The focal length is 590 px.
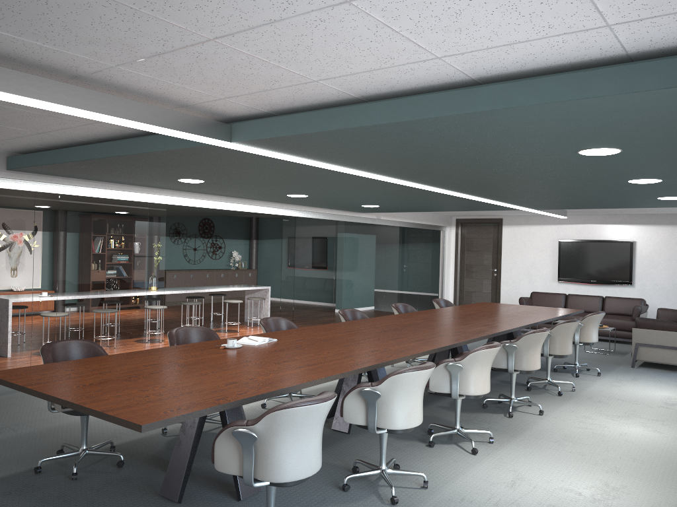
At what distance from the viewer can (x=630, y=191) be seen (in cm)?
557

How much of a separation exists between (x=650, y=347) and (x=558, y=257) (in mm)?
3980

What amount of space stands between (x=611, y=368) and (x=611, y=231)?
4.20m

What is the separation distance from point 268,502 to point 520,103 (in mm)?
2105

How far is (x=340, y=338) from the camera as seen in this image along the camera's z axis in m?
4.57

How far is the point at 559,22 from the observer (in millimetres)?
1978

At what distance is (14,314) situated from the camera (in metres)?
5.45

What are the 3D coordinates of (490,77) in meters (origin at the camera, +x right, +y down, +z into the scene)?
(0.68, -0.79, 2.62)

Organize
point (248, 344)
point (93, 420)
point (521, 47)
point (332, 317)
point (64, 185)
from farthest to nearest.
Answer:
point (332, 317), point (64, 185), point (93, 420), point (248, 344), point (521, 47)

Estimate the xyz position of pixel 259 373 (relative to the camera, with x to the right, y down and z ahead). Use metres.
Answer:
(-0.44, 0.66, 3.24)

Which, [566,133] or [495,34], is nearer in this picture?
[495,34]

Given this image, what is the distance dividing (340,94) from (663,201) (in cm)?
491

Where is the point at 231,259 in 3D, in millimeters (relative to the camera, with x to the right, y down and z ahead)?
(-2794, 163, 15245)

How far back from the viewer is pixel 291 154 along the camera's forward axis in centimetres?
394

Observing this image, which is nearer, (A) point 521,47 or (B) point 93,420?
(A) point 521,47

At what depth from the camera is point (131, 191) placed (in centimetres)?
631

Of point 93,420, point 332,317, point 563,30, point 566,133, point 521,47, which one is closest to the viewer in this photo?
point 563,30

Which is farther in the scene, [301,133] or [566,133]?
[301,133]

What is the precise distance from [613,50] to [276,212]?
20.8ft

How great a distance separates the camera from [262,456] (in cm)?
251

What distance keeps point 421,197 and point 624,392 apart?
2974 mm

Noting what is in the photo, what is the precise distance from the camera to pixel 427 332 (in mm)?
5087

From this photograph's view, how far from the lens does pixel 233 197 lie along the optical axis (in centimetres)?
739
